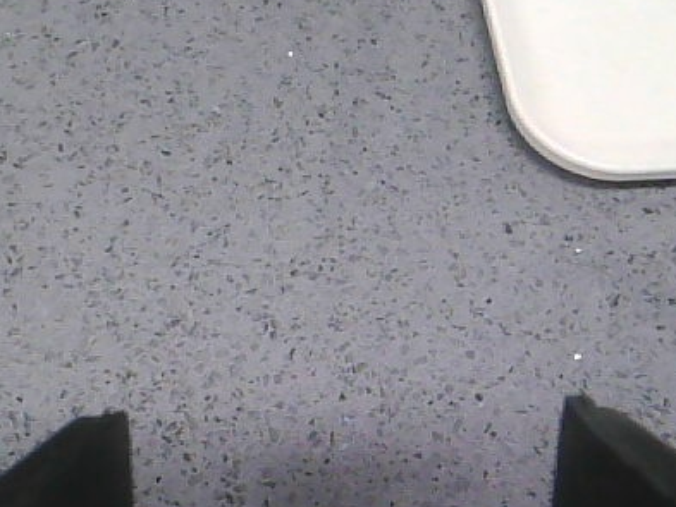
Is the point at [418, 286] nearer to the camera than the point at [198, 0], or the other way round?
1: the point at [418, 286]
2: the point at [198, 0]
1
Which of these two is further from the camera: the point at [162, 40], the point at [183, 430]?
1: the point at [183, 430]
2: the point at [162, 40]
2
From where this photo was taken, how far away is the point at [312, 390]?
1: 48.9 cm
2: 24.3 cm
2
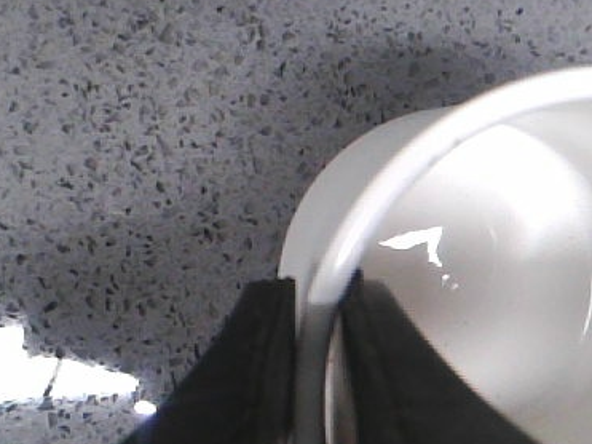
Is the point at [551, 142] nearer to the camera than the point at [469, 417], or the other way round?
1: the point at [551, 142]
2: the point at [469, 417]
2
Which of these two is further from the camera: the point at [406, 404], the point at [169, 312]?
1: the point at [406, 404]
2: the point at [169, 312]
2
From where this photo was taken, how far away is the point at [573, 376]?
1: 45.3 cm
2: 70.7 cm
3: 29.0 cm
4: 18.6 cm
4
